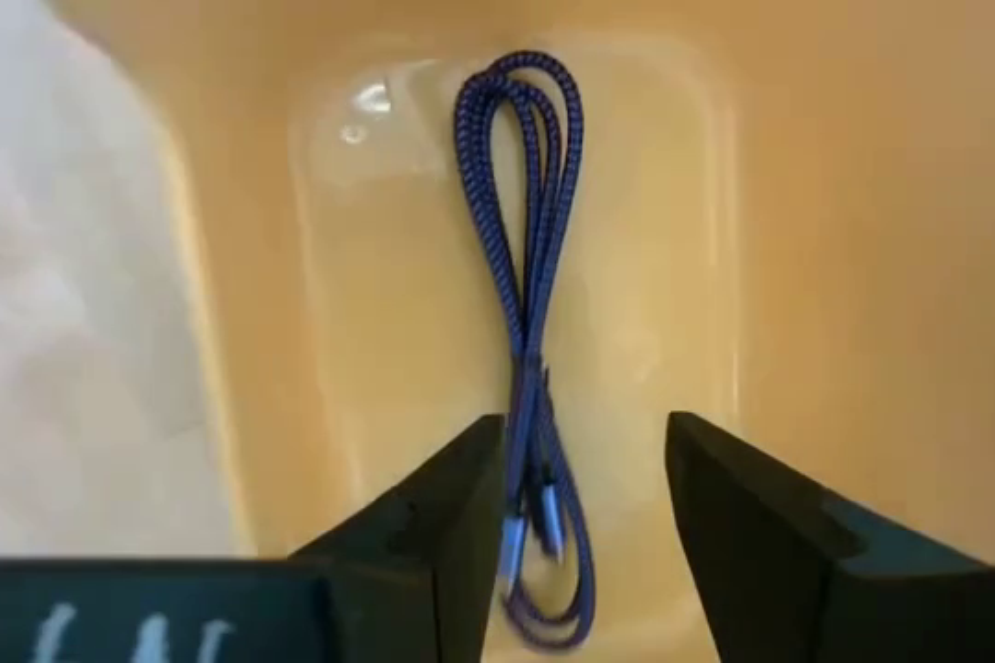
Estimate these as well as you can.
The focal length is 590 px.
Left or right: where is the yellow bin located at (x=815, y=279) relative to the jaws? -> Right, that's it.
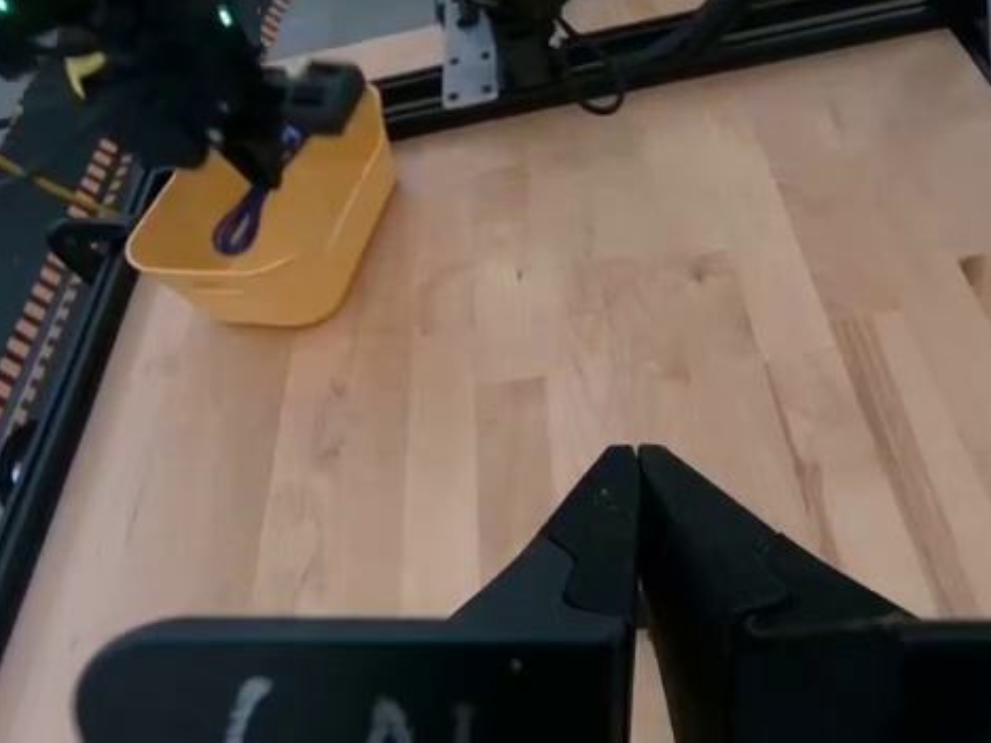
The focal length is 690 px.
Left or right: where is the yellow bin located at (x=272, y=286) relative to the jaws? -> Left, that's it.
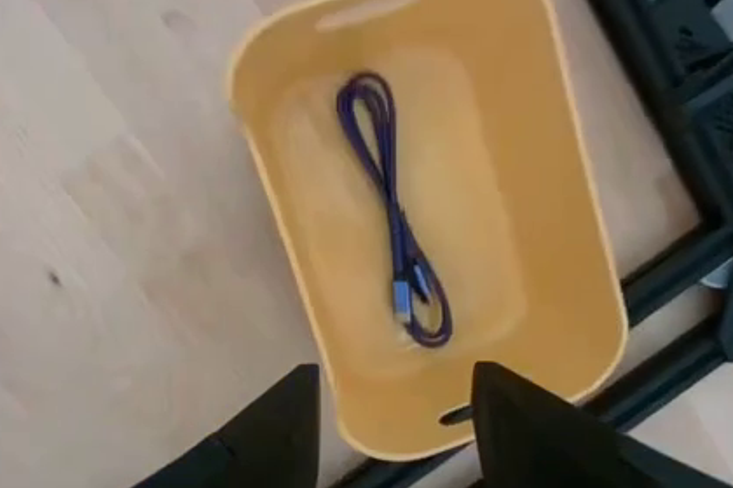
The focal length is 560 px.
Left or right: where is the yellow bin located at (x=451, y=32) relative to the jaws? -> Right, that's it.
